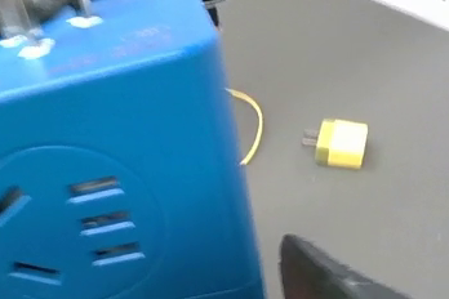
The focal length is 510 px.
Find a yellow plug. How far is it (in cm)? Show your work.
Position in the image: (339, 142)
Opposite edges: (331, 165), (336, 120)
Size in the image = √((336 − 331)² + (165 − 120)²) = 45 px
Physical size ≈ 4.7 cm
Depth = focal length × physical size ÷ size in the image = 510 × 4.7 ÷ 45 = 53.3 cm
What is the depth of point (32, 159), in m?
0.078
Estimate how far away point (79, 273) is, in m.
0.089
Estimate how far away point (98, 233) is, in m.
0.085
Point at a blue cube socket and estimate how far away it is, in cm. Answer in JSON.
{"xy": [58, 188], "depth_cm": 8.1}
